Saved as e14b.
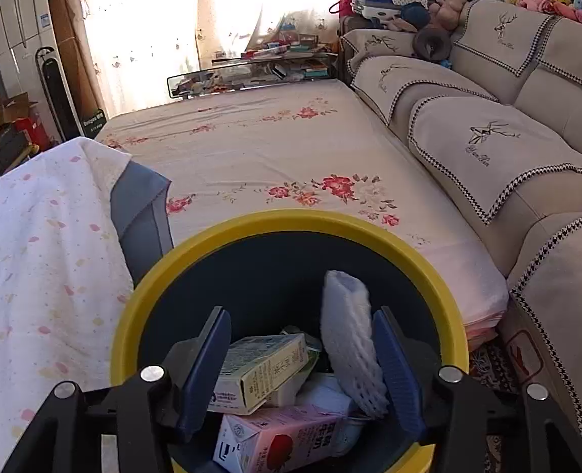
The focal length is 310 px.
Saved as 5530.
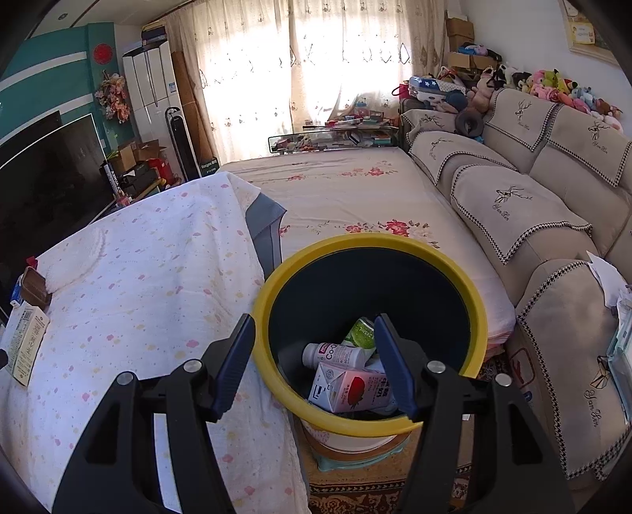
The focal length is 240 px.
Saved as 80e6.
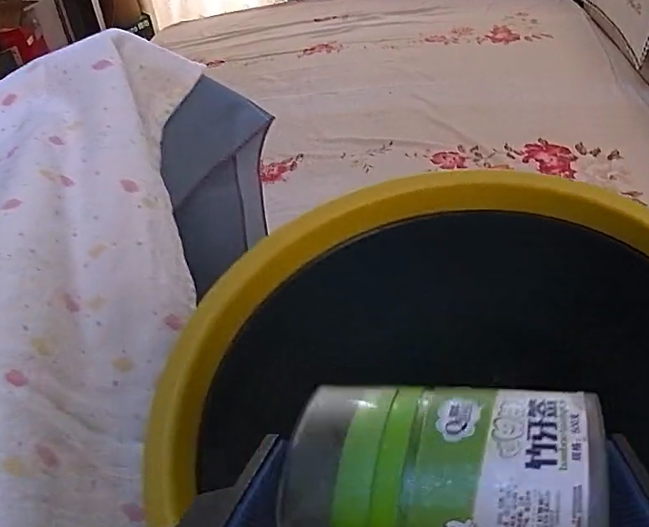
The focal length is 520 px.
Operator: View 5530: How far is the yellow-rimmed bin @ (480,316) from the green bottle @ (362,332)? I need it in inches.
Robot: 7.1
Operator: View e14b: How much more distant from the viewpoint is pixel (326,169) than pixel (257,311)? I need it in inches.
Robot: 34.2
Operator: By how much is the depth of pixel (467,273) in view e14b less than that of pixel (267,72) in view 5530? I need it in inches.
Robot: 47.2
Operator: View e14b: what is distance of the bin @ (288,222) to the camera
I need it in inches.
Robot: 10.1
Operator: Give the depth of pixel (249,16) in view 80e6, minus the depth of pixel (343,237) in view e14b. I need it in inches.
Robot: 70.1
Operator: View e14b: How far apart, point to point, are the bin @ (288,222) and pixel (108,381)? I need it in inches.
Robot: 7.4
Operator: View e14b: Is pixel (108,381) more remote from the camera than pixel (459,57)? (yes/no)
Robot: no
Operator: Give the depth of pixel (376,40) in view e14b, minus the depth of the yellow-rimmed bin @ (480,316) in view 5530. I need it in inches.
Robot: 52.8
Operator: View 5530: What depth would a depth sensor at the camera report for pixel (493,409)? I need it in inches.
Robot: 1.9
